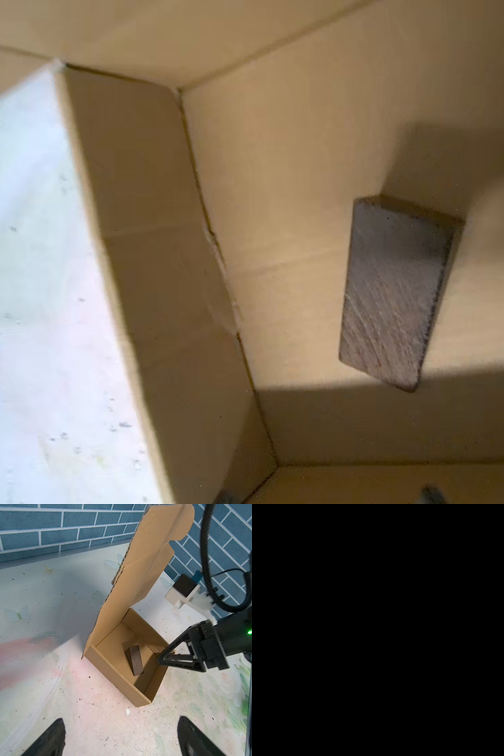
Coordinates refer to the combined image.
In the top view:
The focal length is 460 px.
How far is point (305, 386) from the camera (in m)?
0.181
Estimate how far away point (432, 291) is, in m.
0.151
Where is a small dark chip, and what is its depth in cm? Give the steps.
Position in the image: (399, 291)
Endpoints: (364, 372), (413, 202)
Span in the image = sqrt((413 - 364)**2 + (372 - 202)**2) = 177 px
Physical span ~ 5.9 cm
Depth = focal length * physical span / span in the image = 460 * 5.9 / 177 = 15.3 cm
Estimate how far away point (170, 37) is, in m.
0.140
